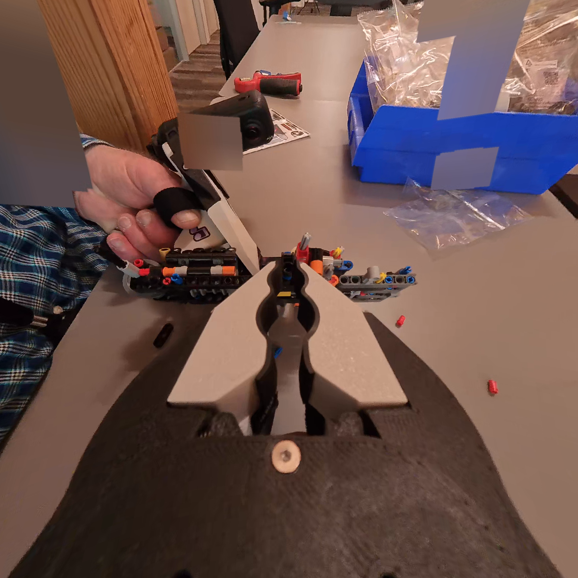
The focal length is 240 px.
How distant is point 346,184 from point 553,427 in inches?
13.32

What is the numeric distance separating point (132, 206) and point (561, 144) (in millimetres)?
487

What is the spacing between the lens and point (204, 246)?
0.197 metres

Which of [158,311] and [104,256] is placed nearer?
[104,256]

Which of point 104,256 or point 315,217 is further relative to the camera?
point 315,217

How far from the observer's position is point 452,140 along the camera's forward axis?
30.1cm

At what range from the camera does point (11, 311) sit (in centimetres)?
17.7

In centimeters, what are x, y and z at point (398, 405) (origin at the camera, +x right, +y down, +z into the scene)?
(2.9, 3.0, 6.4)

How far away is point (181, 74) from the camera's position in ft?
9.760

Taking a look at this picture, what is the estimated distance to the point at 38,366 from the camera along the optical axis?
0.196 metres

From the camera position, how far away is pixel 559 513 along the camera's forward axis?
156mm

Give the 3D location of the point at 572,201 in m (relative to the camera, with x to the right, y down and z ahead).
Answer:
(0.409, -0.127, 0.350)

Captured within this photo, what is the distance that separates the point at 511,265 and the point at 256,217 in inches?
12.10

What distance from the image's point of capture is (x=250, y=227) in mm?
309

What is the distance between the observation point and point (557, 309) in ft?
0.802

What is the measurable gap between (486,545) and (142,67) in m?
0.748

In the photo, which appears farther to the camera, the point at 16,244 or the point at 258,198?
the point at 258,198

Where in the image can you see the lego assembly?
[281, 278]
